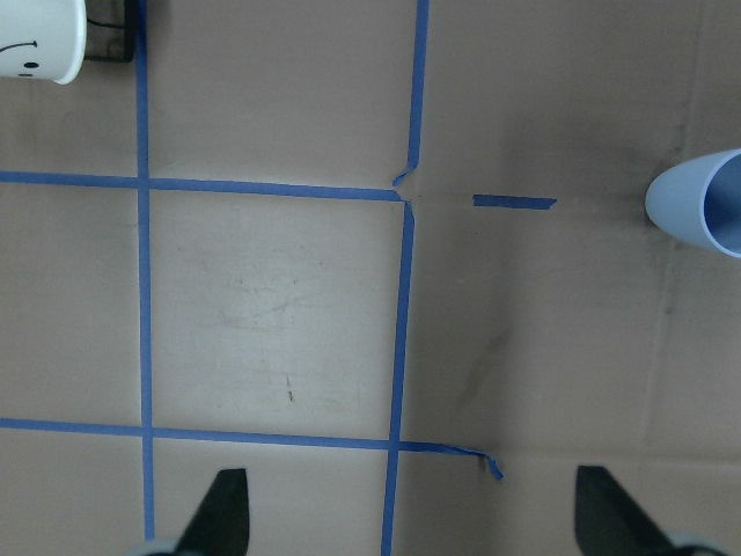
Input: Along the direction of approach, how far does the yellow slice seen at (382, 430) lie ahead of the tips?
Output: Yellow slice not found.
